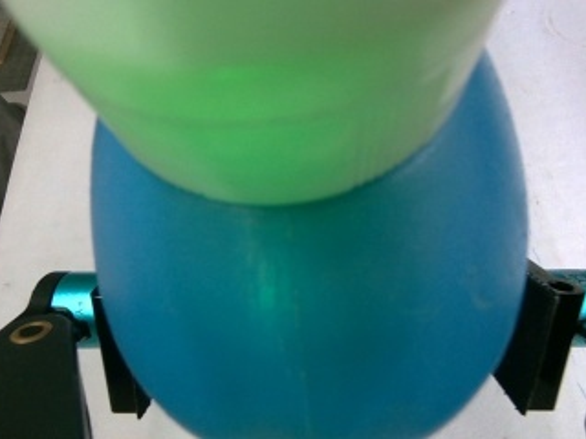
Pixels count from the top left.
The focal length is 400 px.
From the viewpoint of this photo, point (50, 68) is 11in away.
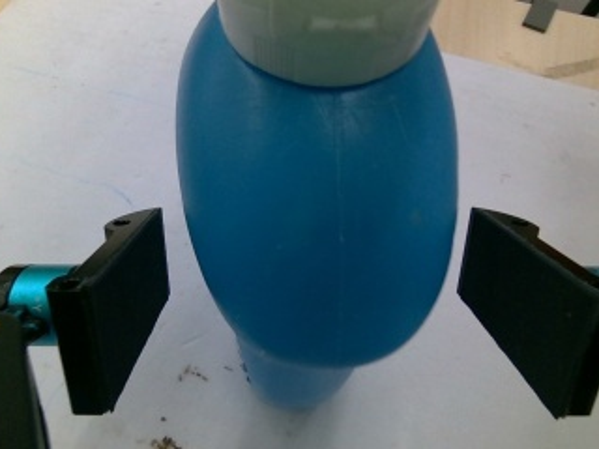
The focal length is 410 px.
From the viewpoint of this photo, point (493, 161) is 11in away.
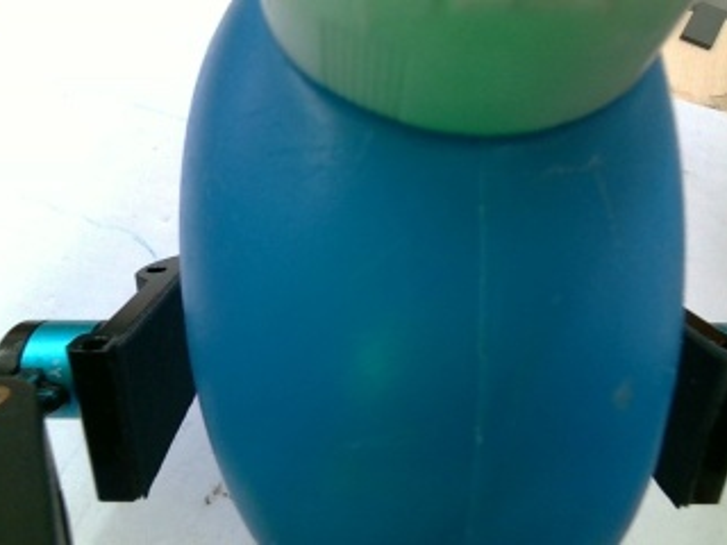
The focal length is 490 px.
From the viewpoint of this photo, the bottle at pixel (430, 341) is 2in away.
